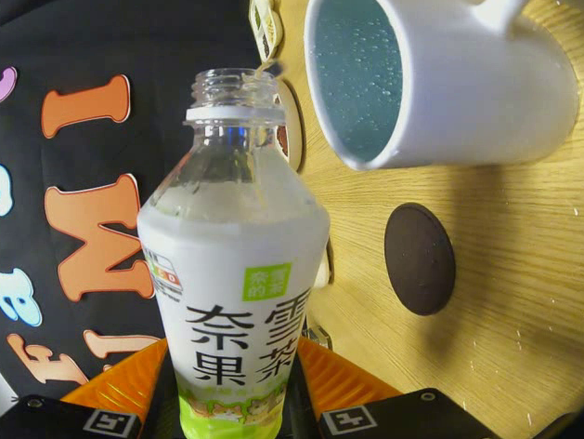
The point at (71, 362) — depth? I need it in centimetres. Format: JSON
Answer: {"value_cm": 68.5}
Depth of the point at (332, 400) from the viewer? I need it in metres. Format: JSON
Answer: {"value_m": 0.086}
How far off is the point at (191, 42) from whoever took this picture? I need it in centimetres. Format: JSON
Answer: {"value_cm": 65.1}
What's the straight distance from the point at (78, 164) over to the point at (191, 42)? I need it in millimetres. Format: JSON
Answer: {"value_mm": 486}
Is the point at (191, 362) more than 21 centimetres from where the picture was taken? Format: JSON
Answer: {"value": false}
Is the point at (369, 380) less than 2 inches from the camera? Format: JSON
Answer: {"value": false}
